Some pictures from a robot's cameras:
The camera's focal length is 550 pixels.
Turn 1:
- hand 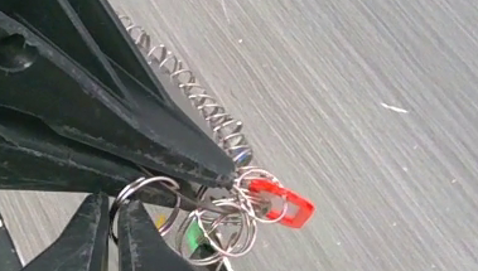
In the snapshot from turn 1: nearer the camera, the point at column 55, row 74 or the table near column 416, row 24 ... The point at column 55, row 74
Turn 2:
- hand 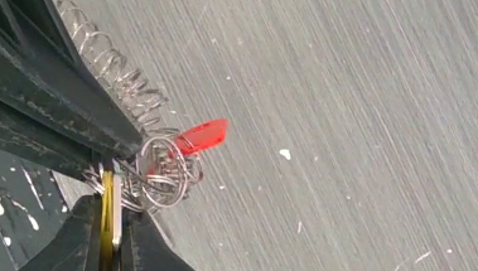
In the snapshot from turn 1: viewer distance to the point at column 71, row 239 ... 4.1 inches
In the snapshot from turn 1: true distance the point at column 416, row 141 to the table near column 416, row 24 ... 5.2 inches
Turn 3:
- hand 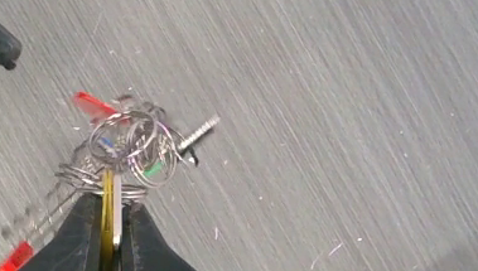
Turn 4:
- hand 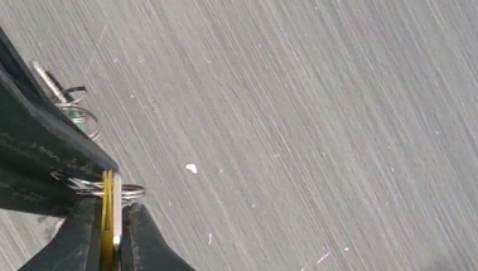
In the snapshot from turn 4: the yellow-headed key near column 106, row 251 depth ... 4.0 inches
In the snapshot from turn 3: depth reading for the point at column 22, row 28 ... 16.6 inches
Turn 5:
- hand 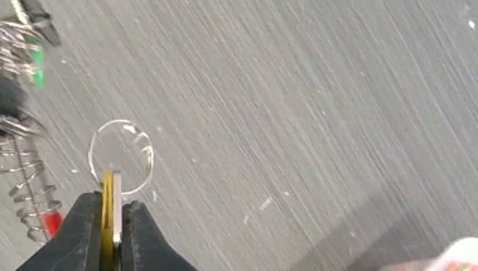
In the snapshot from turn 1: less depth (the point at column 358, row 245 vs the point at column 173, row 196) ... The point at column 173, row 196
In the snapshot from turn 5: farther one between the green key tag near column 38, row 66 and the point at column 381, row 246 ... The point at column 381, row 246
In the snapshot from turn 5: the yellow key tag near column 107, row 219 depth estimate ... 4.7 inches
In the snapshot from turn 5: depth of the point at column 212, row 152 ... 20.4 inches
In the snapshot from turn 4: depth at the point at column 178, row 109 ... 19.2 inches
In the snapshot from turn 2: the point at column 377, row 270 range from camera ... 20.3 inches
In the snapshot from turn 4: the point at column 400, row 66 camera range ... 23.0 inches
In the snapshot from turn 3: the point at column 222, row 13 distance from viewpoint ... 19.3 inches
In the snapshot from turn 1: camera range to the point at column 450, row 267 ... 19.8 inches
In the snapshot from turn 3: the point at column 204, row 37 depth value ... 19.0 inches
